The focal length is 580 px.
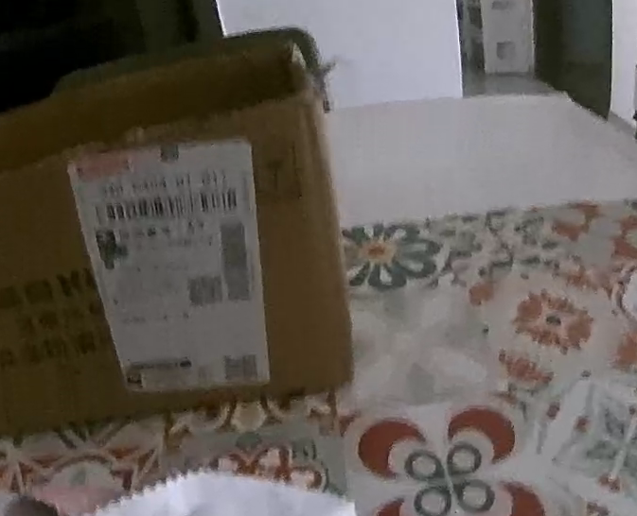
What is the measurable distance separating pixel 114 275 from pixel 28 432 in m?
0.131

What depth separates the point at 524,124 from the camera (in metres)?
0.614

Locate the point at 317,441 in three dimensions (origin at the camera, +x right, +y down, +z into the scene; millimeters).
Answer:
(0, 88, 271)

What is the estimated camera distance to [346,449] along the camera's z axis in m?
0.265

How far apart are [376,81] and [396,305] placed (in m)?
1.257

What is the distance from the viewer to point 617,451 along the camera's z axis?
0.242 meters

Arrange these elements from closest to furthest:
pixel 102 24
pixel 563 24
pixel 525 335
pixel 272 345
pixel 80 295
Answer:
1. pixel 80 295
2. pixel 272 345
3. pixel 525 335
4. pixel 102 24
5. pixel 563 24

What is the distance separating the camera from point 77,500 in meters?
0.178

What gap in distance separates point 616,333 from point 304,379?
0.615 feet

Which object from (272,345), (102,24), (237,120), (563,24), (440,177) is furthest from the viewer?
(563,24)

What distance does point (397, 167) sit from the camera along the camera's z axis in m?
0.537

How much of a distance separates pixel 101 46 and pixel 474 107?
4.085ft

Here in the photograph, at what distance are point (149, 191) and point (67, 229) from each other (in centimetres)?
4.0

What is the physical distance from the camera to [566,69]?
10.383 ft

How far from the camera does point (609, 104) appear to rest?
270.3 centimetres

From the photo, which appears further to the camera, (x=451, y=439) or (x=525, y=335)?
(x=525, y=335)

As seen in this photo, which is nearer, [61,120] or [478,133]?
[61,120]

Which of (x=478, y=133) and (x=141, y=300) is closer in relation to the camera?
(x=141, y=300)

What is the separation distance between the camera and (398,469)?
251 millimetres

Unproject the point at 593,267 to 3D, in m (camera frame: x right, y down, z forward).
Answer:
(0.189, -0.001, 0.371)

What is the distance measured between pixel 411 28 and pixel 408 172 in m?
1.067

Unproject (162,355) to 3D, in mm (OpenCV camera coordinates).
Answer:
(-76, 46, 273)

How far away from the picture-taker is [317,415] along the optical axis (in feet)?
0.940
